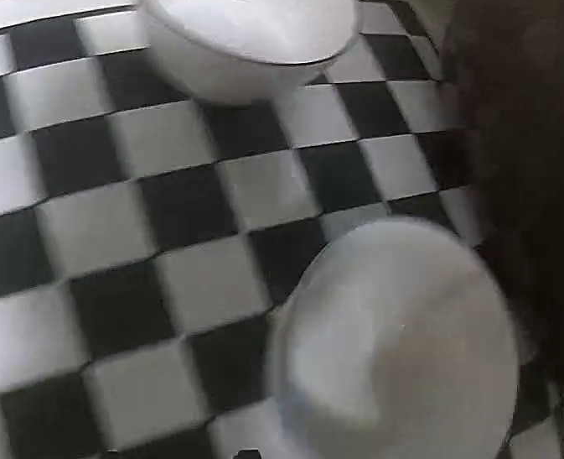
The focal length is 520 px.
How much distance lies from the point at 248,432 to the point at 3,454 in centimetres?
10.9

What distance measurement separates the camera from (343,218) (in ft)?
0.90

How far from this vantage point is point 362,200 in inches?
11.12

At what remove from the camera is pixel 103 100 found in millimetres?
243

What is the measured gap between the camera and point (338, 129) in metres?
0.29

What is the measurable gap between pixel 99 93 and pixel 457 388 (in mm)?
246

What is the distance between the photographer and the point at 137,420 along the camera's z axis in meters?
0.20

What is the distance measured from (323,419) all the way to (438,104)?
0.22 metres

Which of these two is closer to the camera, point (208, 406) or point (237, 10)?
point (208, 406)

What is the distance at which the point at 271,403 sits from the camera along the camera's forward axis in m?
0.23

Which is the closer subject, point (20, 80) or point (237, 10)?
point (20, 80)

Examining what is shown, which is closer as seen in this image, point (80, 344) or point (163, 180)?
point (80, 344)

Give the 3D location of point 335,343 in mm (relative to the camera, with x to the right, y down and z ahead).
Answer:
(27, 55, 247)

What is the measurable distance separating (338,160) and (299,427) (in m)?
0.14

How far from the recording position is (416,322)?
0.27 m

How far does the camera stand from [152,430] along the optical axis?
0.20m

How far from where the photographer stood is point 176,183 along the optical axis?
0.24 m

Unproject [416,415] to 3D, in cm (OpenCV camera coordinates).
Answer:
(7.5, 9.4, 25.3)

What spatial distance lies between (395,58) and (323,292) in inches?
7.16

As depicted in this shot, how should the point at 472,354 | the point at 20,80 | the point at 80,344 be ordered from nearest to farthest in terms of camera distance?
the point at 80,344 → the point at 20,80 → the point at 472,354

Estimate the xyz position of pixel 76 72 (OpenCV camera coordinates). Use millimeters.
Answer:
(-101, -85, 243)

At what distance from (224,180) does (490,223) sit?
170mm

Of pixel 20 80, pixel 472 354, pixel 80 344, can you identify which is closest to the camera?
pixel 80 344
